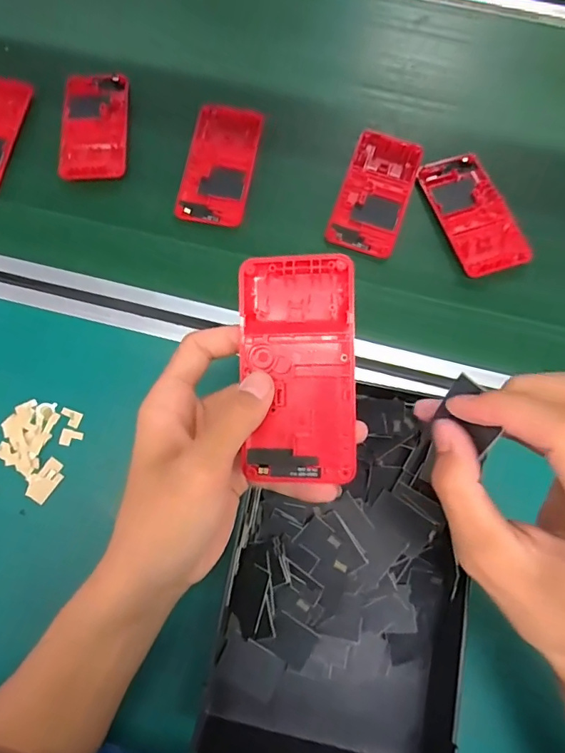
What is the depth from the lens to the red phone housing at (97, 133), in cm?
46.9
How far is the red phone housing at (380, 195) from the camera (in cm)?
44.9
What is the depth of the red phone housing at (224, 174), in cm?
45.9
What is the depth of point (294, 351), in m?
0.26
